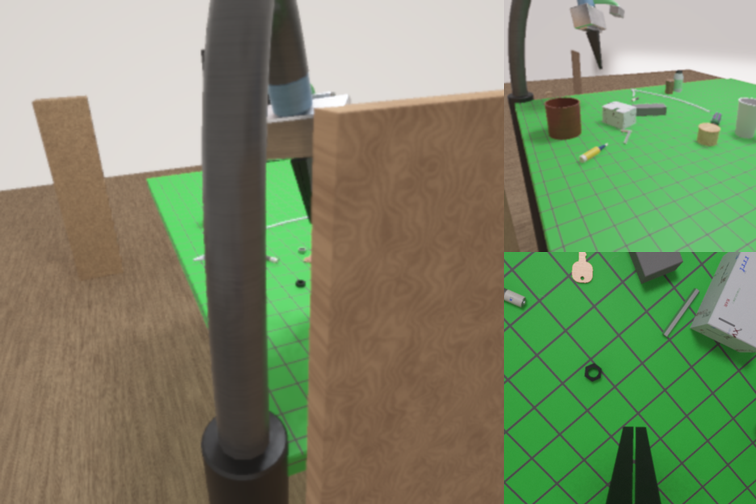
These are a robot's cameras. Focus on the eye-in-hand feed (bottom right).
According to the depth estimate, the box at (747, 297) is 242 mm from the camera.
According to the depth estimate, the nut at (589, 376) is 279 mm from the camera.
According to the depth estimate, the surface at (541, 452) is 290 mm from the camera.
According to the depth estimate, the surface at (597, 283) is 279 mm from the camera.
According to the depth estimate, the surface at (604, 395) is 291 mm from the camera.
